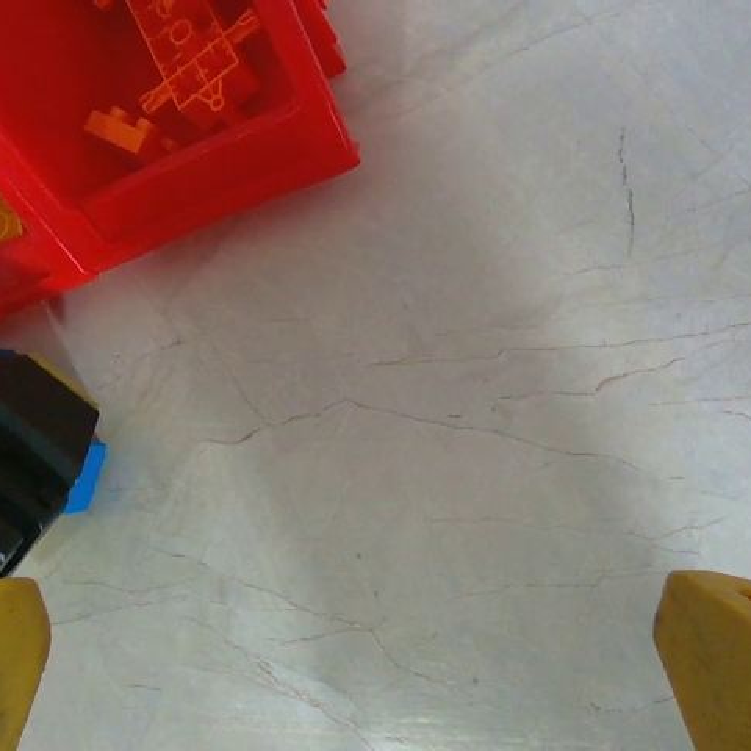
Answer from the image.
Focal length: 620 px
I want to point straight at the containers at (161,204). In my camera view, up or down?
A) down B) up
B

How far forward, along the gripper's axis, is the containers at (161,204) from the tips of the jaws?
A) 6.4 in B) 12.9 in
A

left or right of the gripper, the containers at (161,204)?
A) right B) left
B

